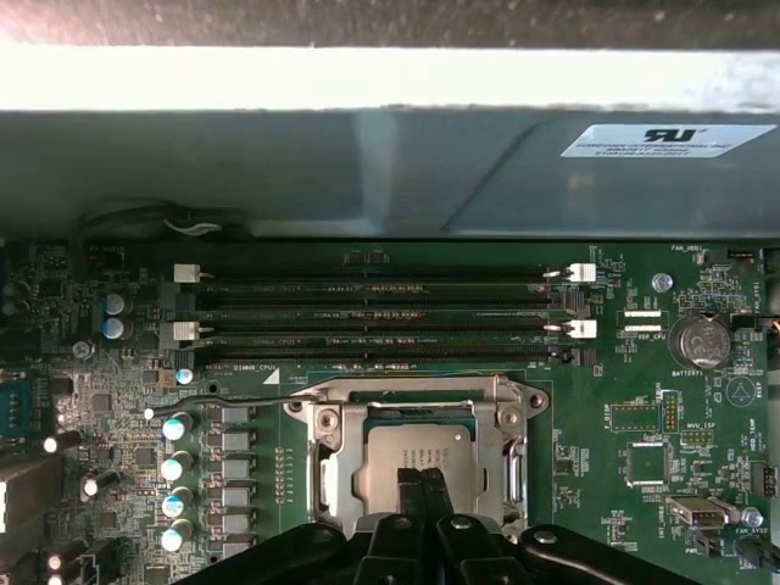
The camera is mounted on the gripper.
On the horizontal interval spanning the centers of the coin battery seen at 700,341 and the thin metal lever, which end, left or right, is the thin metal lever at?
left
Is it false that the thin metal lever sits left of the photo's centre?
no
